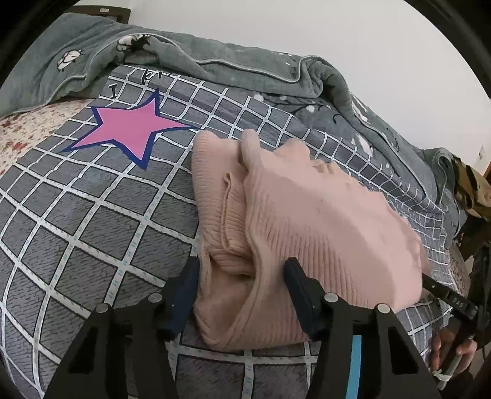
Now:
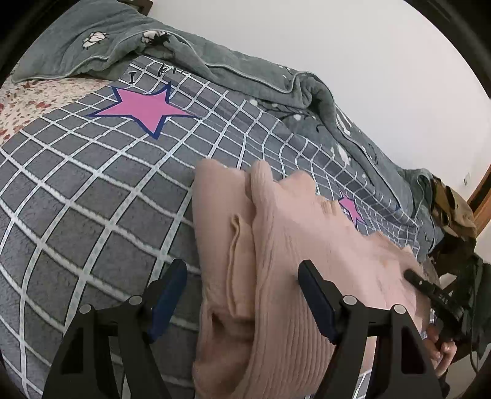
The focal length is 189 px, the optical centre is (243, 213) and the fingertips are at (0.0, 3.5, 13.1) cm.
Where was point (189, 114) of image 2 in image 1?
[184, 124]
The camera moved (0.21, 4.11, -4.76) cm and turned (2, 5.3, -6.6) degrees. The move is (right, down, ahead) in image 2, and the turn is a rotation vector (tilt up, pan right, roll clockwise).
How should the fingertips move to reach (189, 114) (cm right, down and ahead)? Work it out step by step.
Match in image 1: (184, 124)
Lens distortion: too large to triangulate
Depth by eye: about 27.9 cm
Right of the camera: about -9.1 cm
Down from the camera: about -16.9 cm
From the fingertips = (right, down, depth) - fingertips = (-9.1, -16.9, 27.9) - (0.0, 3.5, 13.1) = (-9.1, -20.4, 14.8) cm
Is that point where the fingertips would close? no
